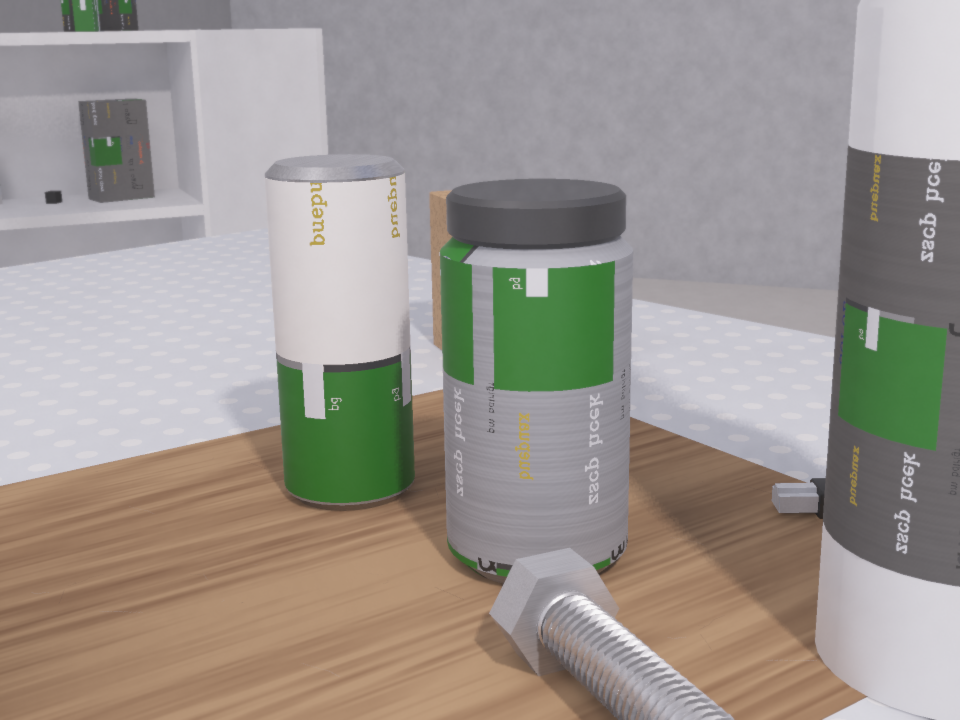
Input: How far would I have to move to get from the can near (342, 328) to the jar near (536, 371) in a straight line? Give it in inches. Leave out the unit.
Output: 3.9
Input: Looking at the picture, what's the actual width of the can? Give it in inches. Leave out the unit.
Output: 2.0
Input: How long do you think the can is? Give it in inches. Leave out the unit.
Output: 5.4
